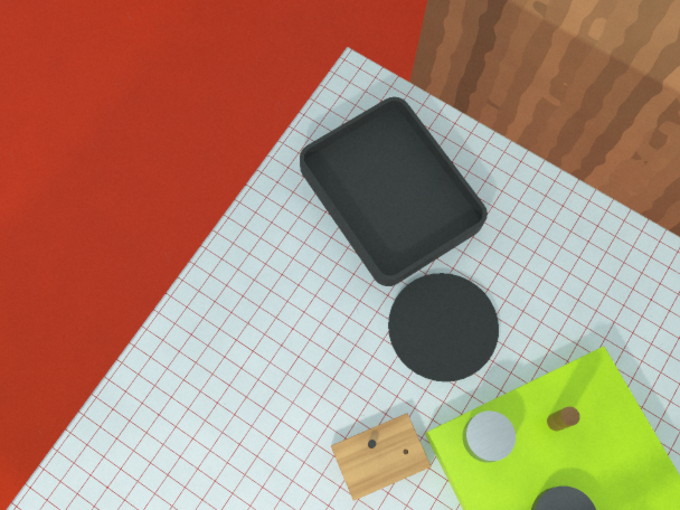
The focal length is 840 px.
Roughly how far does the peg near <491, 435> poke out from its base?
~19 mm
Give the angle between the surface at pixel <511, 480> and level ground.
~0 deg
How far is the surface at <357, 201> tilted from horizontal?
~0 deg
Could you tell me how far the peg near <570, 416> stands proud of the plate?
~40 mm
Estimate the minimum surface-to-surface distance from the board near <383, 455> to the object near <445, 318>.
~34 mm
